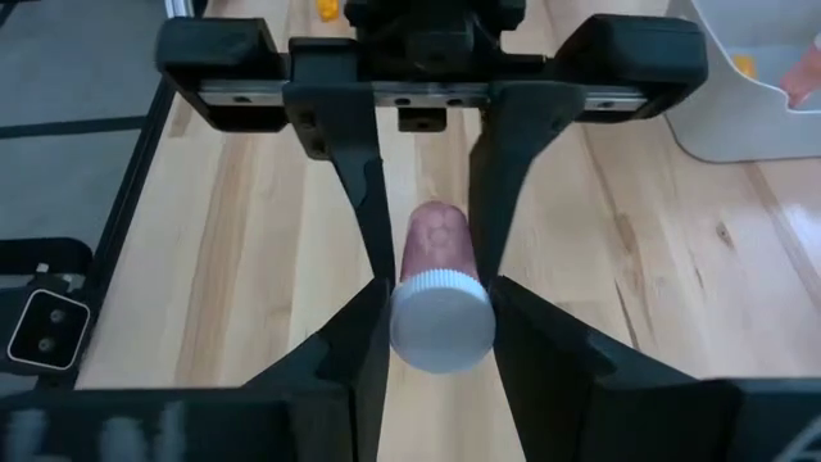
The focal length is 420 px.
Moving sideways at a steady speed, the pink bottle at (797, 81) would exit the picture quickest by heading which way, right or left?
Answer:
right
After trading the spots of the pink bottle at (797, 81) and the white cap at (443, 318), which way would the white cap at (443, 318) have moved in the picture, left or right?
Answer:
right
